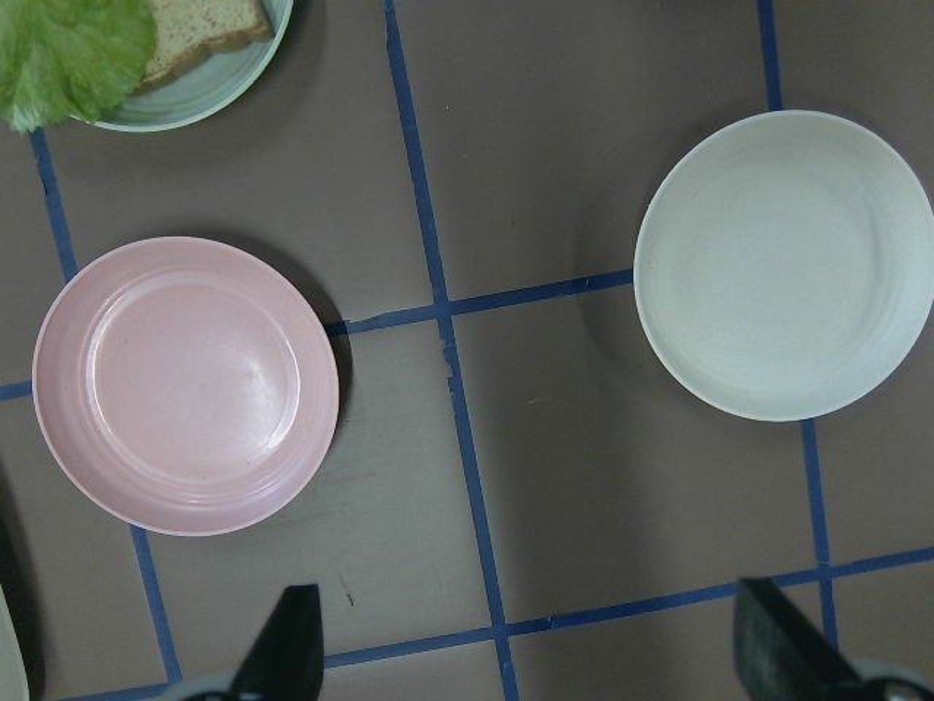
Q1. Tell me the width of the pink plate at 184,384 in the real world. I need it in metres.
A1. 0.20

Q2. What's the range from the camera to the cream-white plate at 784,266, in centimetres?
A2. 46

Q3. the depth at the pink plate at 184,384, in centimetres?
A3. 47

